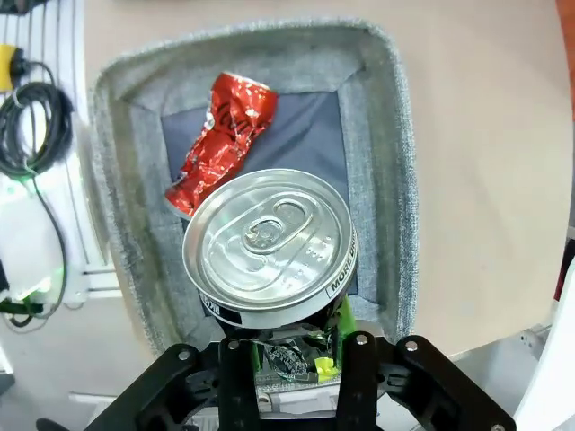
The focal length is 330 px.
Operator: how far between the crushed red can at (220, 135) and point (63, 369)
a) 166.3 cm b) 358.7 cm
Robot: a
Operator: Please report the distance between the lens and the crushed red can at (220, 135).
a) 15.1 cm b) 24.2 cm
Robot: b
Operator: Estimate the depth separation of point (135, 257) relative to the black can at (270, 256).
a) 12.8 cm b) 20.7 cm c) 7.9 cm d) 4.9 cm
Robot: a
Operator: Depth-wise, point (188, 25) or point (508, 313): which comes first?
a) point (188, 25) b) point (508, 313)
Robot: a
